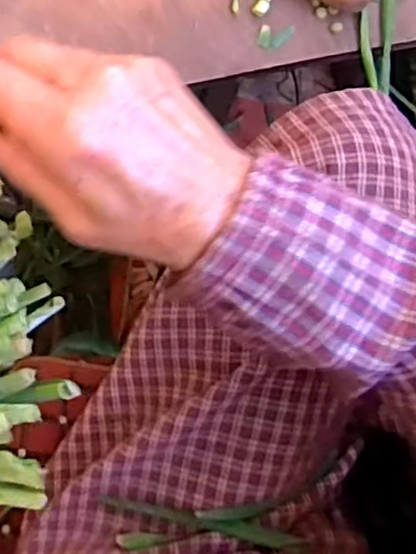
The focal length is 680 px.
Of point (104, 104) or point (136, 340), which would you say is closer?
point (104, 104)

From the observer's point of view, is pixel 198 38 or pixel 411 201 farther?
pixel 198 38

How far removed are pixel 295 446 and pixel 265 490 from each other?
0.100ft

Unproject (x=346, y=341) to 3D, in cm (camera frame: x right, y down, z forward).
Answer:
(5.2, 2.3, 27.2)

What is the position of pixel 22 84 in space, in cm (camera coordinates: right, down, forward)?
(-7.0, -7.3, 24.5)

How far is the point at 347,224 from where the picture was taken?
0.27m

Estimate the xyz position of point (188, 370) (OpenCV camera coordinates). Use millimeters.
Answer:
(-13, 55, 423)

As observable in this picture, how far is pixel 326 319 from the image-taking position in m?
0.27

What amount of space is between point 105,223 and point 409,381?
0.14 metres

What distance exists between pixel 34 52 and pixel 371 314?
0.17 metres

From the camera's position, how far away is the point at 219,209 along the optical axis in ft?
0.84

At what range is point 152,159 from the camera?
24.7 cm

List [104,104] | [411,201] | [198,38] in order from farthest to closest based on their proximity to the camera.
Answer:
[198,38]
[411,201]
[104,104]

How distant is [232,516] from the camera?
40.5cm

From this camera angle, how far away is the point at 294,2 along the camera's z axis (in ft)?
1.55

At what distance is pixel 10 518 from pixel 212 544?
6.59 inches

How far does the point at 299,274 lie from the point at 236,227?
30 millimetres

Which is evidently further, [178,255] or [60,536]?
[60,536]

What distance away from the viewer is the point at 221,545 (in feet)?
1.32

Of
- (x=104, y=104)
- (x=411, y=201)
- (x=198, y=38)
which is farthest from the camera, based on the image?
(x=198, y=38)

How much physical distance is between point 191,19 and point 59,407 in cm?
29.6

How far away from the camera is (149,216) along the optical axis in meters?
0.25

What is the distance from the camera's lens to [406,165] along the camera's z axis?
40.2 centimetres
